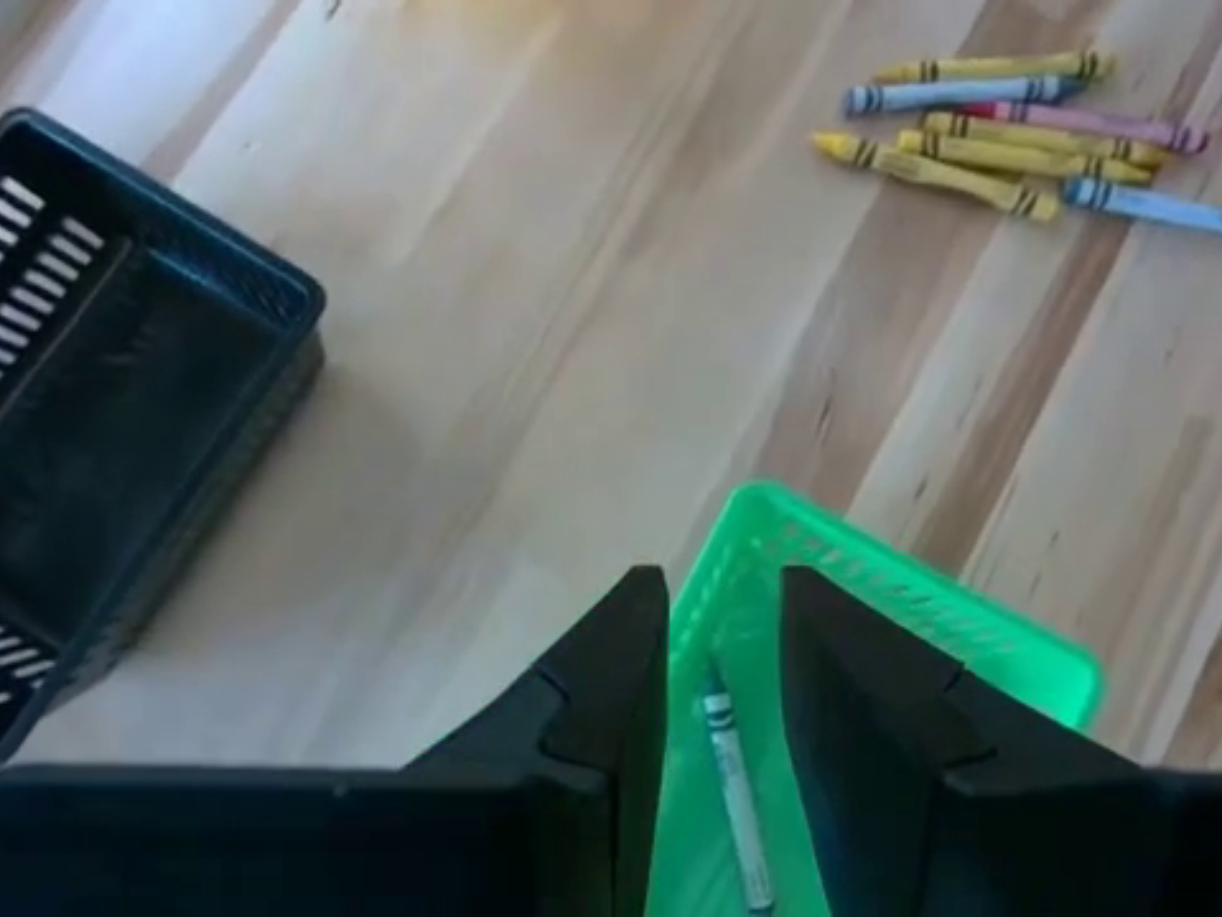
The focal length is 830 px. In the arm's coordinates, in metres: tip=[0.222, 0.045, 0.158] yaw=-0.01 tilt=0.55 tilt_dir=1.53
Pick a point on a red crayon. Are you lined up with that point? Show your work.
Red crayon: at (1167, 136)
Where the gripper would land: (677, 624)
Offset right in the picture ≈ 0.184 m
Offset up in the picture ≈ 0.177 m
Picture right, in the arm's axes = (cos(yaw), sin(yaw)) = (cos(-0.01), sin(-0.01)) = (1.000, -0.010)
Picture up, in the arm's axes = (-sin(yaw), cos(yaw)) = (0.010, 1.000)
Move = offset right × picture right + offset up × picture up = 0.184 × (1.000, -0.010) + 0.177 × (0.010, 1.000) = (0.186, 0.175) m
Goal = tip + move = (0.222, 0.045) + (0.186, 0.175) = (0.408, 0.220) m
Distance to move = √(0.186² + 0.175²) = 0.255 m
Lined up (within 0.02 m)? 0.255 ≥ 0.02, so no
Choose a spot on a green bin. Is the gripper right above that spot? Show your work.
Green bin: at (777, 533)
Where the gripper would land: (677, 624)
Offset right in the picture ≈ 0.028 m
Offset up in the picture ≈ 0.025 m
Picture right, in the arm's axes = (cos(yaw), sin(yaw)) = (cos(-0.01), sin(-0.01)) = (1.000, -0.010)
Picture up, in the arm's axes = (-sin(yaw), cos(yaw)) = (0.010, 1.000)
Move = offset right × picture right + offset up × picture up = 0.028 × (1.000, -0.010) + 0.025 × (0.010, 1.000) = (0.028, 0.025) m
Goal = tip + move = (0.222, 0.045) + (0.028, 0.025) = (0.250, 0.070) m
Distance to move = √(0.028² + 0.025²) = 0.038 m
Lined up (within 0.02 m)? 0.038 ≥ 0.02, so no
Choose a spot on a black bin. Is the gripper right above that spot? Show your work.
Black bin: at (80, 345)
Where the gripper would land: (677, 624)
Offset right in the picture ≈ -0.206 m
Offset up in the picture ≈ 0.095 m
Picture right, in the arm's axes = (cos(yaw), sin(yaw)) = (cos(-0.01), sin(-0.01)) = (1.000, -0.010)
Picture up, in the arm's axes = (-sin(yaw), cos(yaw)) = (0.010, 1.000)
Move = offset right × picture right + offset up × picture up = -0.206 × (1.000, -0.010) + 0.095 × (0.010, 1.000) = (-0.205, 0.097) m
Goal = tip + move = (0.222, 0.045) + (-0.205, 0.097) = (0.017, 0.142) m
Distance to move = √((-0.205)² + 0.097²) = 0.227 m
Lined up (within 0.02 m)? 0.227 ≥ 0.02, so no
